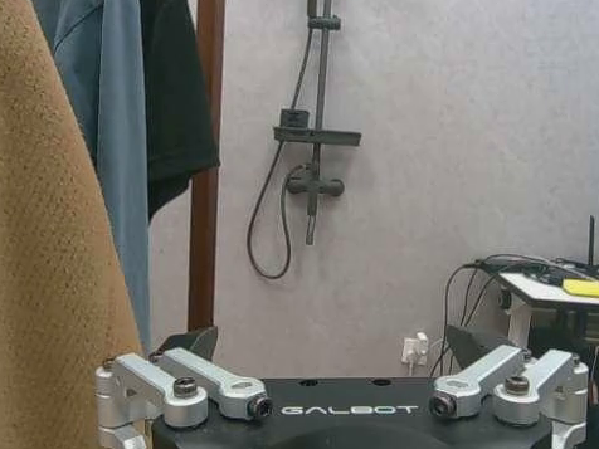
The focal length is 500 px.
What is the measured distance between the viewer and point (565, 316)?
128.2 cm

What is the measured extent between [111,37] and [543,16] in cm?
159.7

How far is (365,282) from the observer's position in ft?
5.630

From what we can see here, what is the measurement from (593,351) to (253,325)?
3.453 feet

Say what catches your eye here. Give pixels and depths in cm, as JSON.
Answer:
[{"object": "blue shirt", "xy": [93, 64], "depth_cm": 39.0}, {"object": "black garment", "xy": [170, 78], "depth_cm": 47.9}]

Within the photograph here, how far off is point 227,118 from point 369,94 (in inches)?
19.13

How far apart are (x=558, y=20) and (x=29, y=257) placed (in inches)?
69.20

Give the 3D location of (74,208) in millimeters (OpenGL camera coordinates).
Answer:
(-131, 10, -291)

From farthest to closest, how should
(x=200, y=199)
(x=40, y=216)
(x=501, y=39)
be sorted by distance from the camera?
(x=501, y=39) > (x=200, y=199) > (x=40, y=216)

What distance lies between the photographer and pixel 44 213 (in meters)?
0.279

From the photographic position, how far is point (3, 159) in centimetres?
26.8

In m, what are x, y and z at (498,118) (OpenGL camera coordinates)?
(0.659, 0.349, -1.617)

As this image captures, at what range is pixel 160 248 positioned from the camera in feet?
5.686

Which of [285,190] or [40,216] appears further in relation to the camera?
[285,190]

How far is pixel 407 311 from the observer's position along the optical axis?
171.7cm

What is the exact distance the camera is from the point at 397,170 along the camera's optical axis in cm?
166.4

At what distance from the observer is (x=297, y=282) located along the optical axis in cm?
173.5

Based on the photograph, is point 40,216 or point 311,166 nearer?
point 40,216
